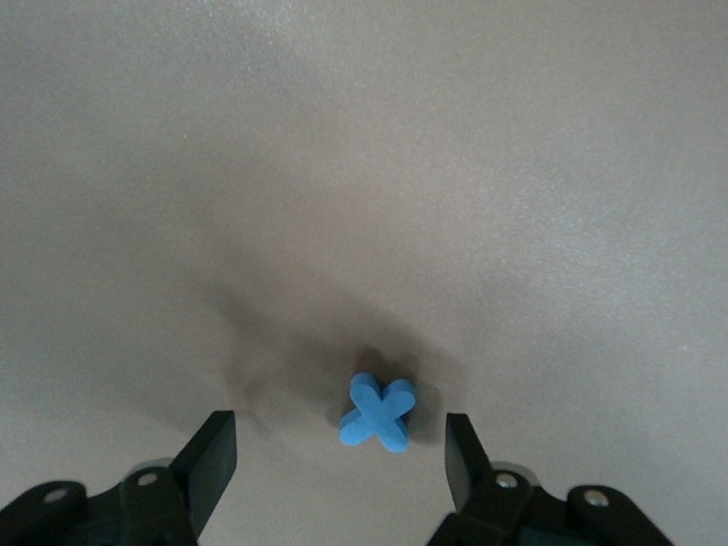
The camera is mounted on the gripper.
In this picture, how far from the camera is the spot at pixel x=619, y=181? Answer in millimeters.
140 millimeters
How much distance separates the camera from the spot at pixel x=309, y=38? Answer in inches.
5.0 inches
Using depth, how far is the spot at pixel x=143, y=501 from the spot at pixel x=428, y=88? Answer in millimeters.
133 millimeters
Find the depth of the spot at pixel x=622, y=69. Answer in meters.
0.132 meters
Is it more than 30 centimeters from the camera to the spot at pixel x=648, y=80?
no
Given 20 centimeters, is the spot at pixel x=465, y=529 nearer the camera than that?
yes
